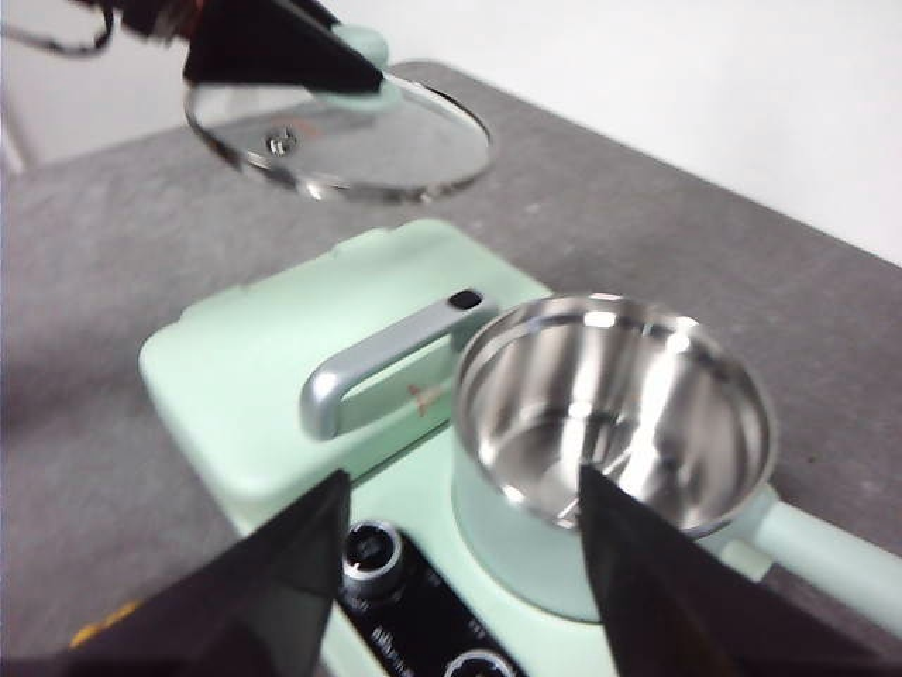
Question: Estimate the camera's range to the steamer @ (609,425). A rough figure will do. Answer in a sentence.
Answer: The range from the camera to the steamer @ (609,425) is 38 cm.

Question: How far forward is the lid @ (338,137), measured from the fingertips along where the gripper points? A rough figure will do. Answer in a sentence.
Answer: The gripper's remaining advance to be level with the lid @ (338,137) is 20 cm.

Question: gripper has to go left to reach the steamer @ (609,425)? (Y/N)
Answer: N

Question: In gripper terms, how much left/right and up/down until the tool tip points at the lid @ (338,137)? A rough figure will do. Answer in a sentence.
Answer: The lateral and vertical move bringing the gripper in line with the lid @ (338,137) is 6 cm to the left and 5 cm up.

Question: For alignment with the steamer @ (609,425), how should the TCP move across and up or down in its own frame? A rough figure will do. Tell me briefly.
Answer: It's 9 cm to the right and 12 cm down.

